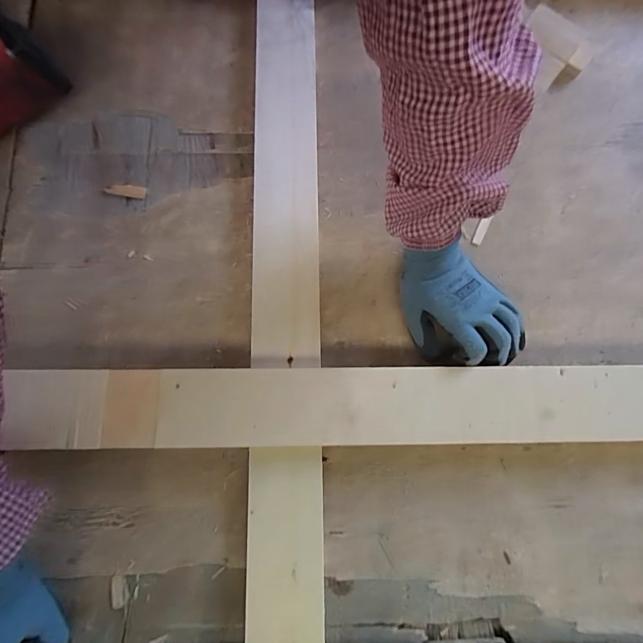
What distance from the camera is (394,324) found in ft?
1.342

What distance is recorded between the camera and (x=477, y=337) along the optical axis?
36.0 centimetres

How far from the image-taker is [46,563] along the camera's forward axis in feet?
1.154

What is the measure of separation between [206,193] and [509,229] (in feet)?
1.138

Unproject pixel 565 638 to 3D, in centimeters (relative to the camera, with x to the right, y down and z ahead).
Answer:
(22.5, 29.2, 34.9)

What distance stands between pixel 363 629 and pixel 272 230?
39.5cm

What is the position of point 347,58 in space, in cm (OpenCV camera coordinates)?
(3.3, -32.7, 47.0)

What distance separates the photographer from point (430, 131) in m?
0.259

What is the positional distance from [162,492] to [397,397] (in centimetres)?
24.8

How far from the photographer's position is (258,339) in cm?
38.3

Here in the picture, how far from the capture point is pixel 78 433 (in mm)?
342

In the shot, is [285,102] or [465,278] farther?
[285,102]

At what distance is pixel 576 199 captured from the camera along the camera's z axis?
0.440m

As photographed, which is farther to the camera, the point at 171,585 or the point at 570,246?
the point at 570,246

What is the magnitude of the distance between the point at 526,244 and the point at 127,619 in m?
0.552

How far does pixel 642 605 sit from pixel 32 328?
65.3 cm

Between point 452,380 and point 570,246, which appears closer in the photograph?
point 452,380

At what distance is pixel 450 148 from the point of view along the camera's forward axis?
0.268 meters

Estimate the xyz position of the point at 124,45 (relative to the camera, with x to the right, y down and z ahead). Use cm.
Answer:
(-24.0, -33.6, 46.1)

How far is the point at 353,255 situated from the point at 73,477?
365 millimetres

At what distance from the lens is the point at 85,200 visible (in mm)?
433
